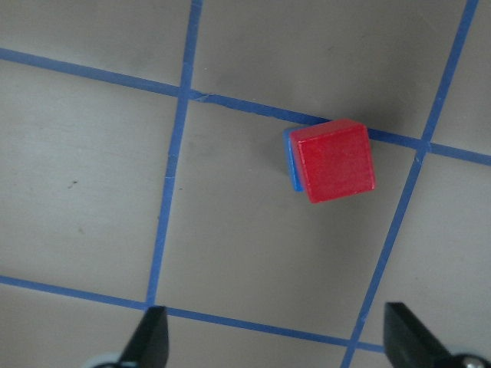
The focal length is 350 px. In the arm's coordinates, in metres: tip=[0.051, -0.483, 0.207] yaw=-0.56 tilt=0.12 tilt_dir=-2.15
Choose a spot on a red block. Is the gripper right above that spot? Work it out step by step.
Red block: at (331, 151)
Where the gripper would land: (259, 198)
Offset right in the image ≈ 0.050 m
Offset up in the image ≈ 0.058 m
Image right, in the arm's axes = (cos(yaw), sin(yaw)) = (cos(-0.56), sin(-0.56)) = (0.847, -0.531)
Image up, in the arm's axes = (-sin(yaw), cos(yaw)) = (0.531, 0.847)
Move = offset right × image right + offset up × image up = 0.050 × (0.847, -0.531) + 0.058 × (0.531, 0.847) = (0.073, 0.023) m
New position = tip + move = (0.051, -0.483) + (0.073, 0.023) = (0.124, -0.460) m
Length of the move = √(0.073² + 0.023²) = 0.077 m
Lined up (within 0.02 m)? 0.077 ≥ 0.02, so no
